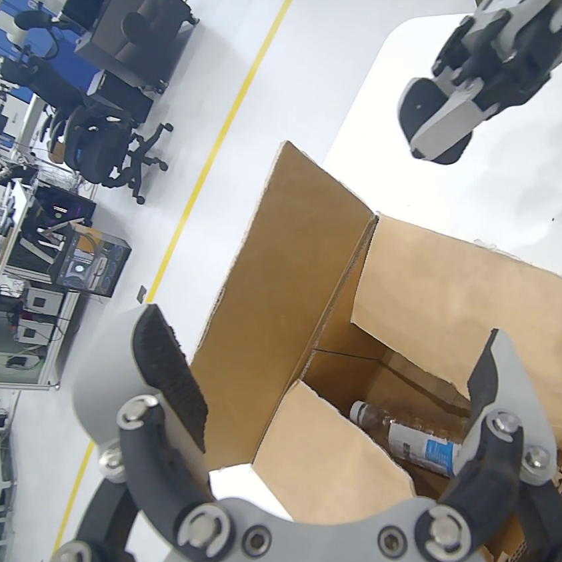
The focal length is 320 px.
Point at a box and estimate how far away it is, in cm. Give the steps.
Pixel: (91, 259)
Edge pixels: (78, 291), (99, 231)
Apparent span = √((99 − 78)² + (291 − 231)²) = 64 px
Actual span ≈ 51.2 cm
Distance = focal length × actual span / apparent span = 320 × 51.2 / 64 = 256.0 cm
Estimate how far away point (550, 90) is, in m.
0.391
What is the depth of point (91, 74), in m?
2.946
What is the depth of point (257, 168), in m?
1.769
